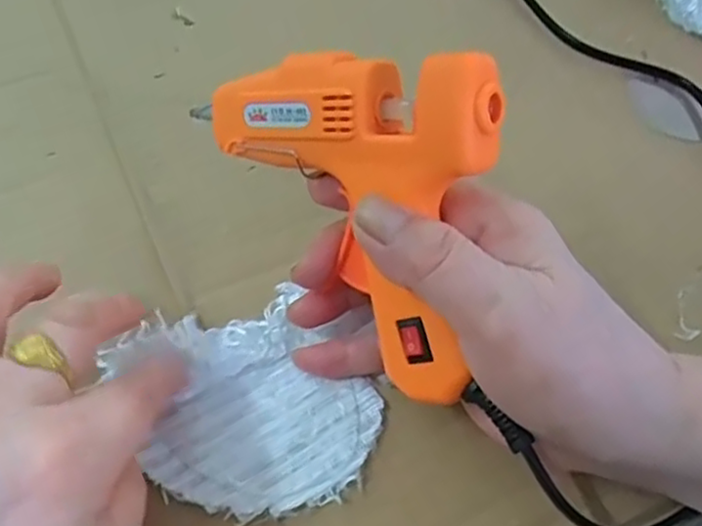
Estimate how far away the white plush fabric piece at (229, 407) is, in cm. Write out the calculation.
Opposite edges: (101, 380), (373, 382)
Actual size ~ 10.1 cm
Apparent size = sqrt((373 - 101)**2 + (382 - 380)**2) = 272 px
Focal length ~ 680 px
Distance from the camera = focal length * actual size / apparent size = 680 * 10.1 / 272 = 25.2 cm
